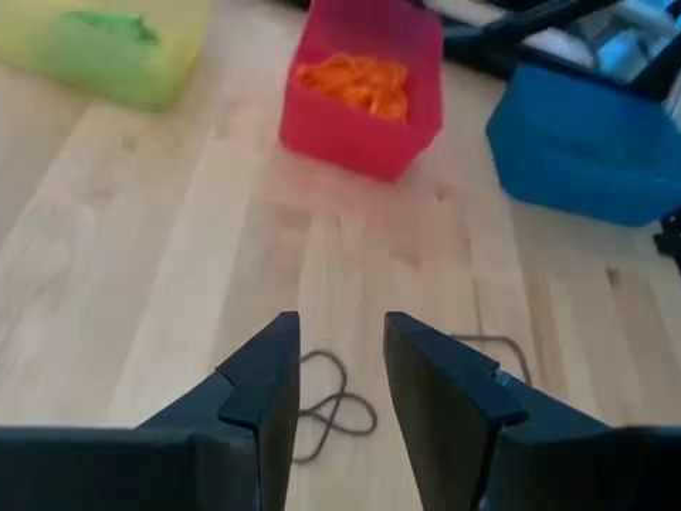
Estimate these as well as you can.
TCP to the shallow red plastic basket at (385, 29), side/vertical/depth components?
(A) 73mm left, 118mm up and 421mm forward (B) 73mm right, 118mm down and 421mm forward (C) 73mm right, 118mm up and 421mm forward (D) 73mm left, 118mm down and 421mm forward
C
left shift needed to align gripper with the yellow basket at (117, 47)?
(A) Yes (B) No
A
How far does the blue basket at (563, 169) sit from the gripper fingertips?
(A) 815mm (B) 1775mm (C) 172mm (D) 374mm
D
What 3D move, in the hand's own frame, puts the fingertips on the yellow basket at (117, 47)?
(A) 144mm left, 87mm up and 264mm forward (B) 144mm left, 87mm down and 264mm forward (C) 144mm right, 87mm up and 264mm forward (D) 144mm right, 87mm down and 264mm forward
A
